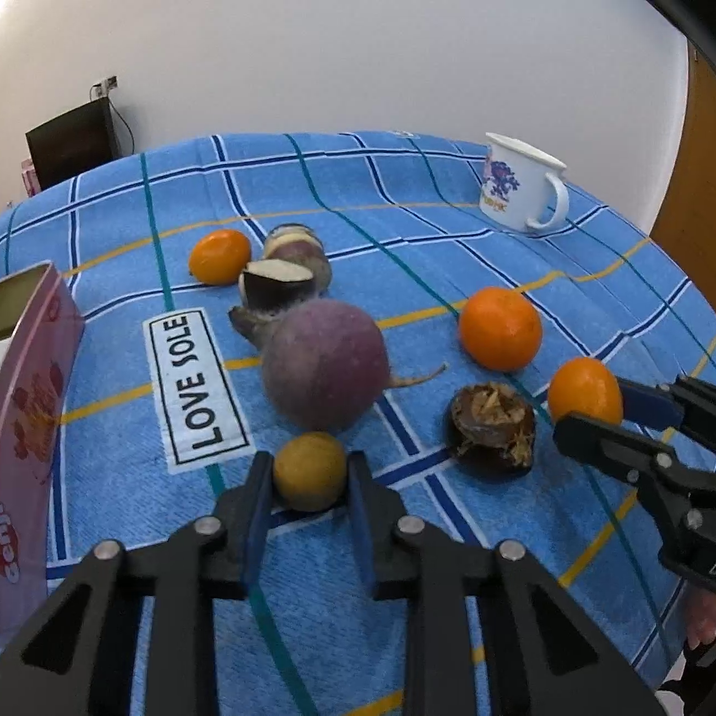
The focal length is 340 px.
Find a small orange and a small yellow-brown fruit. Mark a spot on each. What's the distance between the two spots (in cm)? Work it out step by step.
Small orange: at (219, 255), depth ≈ 19.0 cm
Small yellow-brown fruit: at (310, 471), depth ≈ 10.4 cm
Difference in the image plane ≈ 11.7 cm
Depth difference = 19.0 - 10.4 = 8.6 cm
Distance = sqrt(difference in the image plane^2 + depth difference^2) = sqrt(11.7^2 + 8.6^2) = 14.5 cm
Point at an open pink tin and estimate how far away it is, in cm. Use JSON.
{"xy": [22, 396], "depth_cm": 10.8}
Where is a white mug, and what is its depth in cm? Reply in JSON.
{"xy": [521, 184], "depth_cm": 25.6}
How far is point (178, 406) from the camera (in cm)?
14.2
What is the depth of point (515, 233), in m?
0.286
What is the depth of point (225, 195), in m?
0.272
